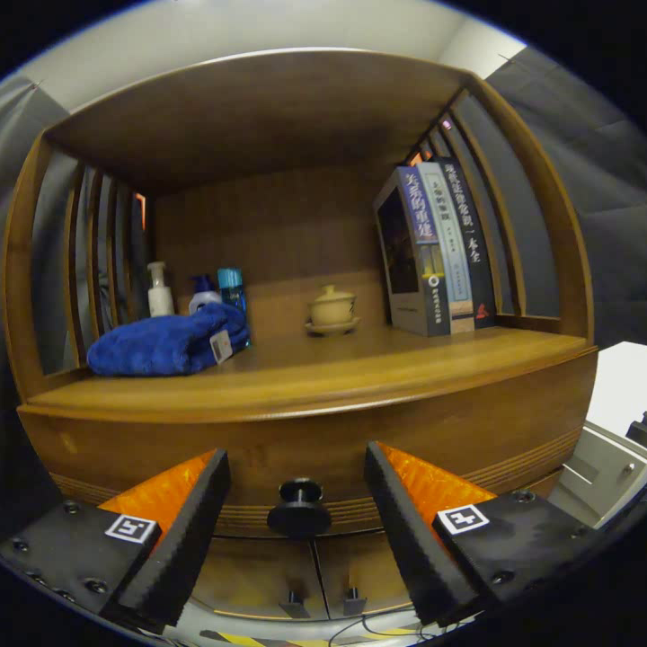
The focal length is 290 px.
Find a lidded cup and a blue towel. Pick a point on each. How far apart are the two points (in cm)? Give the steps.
Lidded cup: at (331, 310), depth ≈ 46.3 cm
Blue towel: at (168, 341), depth ≈ 29.8 cm
Offset in the image plane ≈ 20.1 cm
Depth offset = 46.3 − 29.8 = 16.5 cm
Distance = √(offset in the image plane² + depth offset²) = √(20.1² + 16.5²) = 26.0 cm
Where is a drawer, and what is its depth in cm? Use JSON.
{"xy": [286, 450], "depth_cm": 17.7}
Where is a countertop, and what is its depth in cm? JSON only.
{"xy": [339, 373], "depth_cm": 23.8}
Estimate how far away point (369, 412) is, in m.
0.17
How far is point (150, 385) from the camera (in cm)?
26.4
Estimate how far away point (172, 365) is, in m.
0.29
